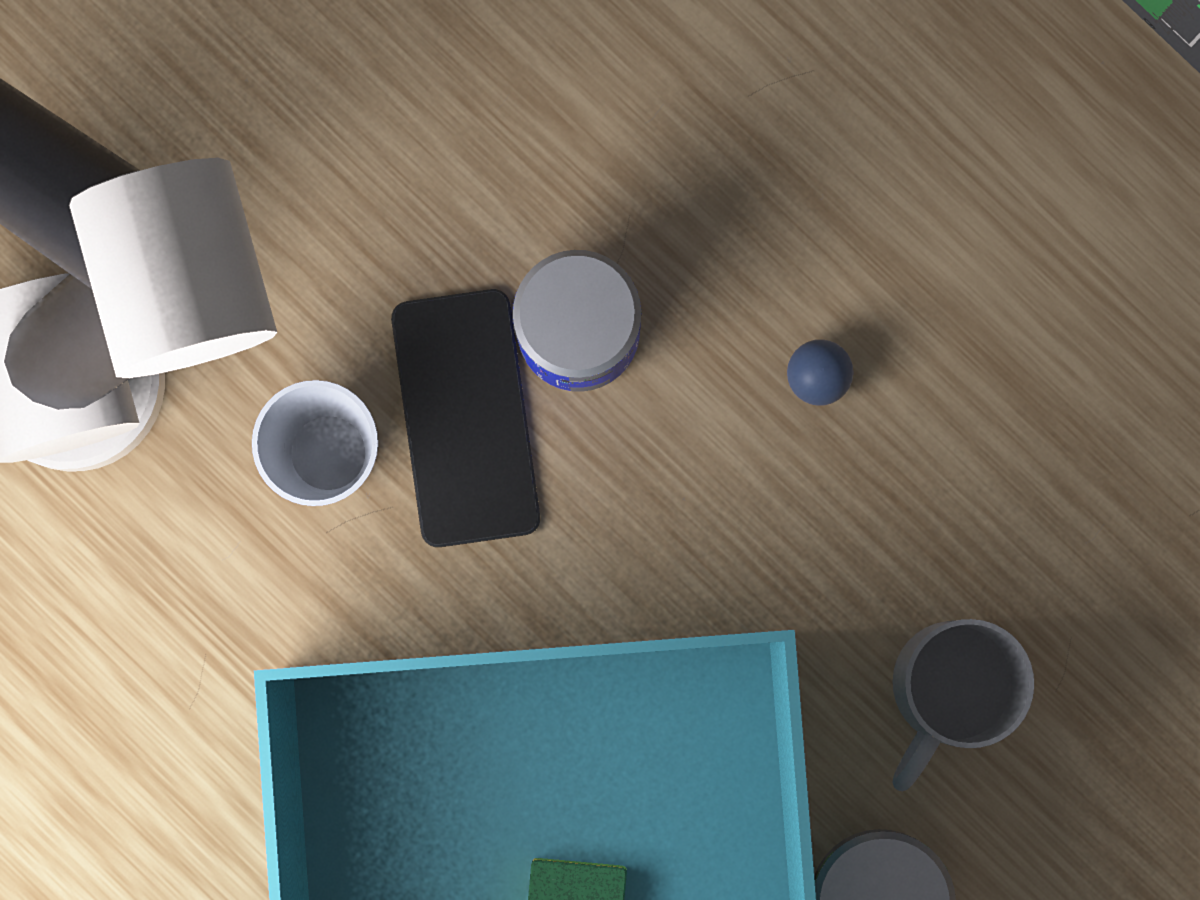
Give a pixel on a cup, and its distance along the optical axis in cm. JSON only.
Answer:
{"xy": [314, 443], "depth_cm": 201.7}

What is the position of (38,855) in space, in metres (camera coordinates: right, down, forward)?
(-0.338, 0.244, 2.005)

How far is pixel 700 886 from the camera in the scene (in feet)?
6.56

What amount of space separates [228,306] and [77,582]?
417 millimetres

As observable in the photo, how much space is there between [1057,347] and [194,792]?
58.7 centimetres

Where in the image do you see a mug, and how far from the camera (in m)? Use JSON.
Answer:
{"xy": [959, 690], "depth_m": 2.006}

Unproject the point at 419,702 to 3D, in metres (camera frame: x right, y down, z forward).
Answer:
(-0.109, 0.152, 2.008)

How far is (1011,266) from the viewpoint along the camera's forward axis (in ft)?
6.65

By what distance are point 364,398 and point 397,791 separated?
238 mm

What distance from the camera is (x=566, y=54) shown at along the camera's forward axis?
2.04 m

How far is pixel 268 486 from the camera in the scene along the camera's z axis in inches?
79.49

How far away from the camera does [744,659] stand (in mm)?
2009

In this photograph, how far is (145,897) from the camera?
200.4 cm

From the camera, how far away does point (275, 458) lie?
6.456 feet

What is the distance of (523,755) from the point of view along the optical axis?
6.580 feet

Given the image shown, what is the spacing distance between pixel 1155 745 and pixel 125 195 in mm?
740
